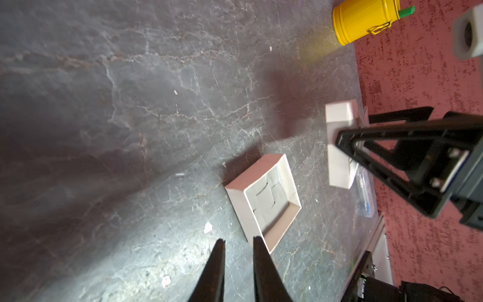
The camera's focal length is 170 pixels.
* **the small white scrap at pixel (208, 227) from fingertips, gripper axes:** 1.2 inches left, then 1.9 inches down, then 2.0 inches forward.
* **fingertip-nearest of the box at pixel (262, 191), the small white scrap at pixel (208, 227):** The small white scrap.
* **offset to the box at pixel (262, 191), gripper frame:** 1.0 inches right, then 1.5 inches down, then 3.5 inches forward.
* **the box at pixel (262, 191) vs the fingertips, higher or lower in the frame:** Higher.
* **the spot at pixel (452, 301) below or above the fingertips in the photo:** Below.
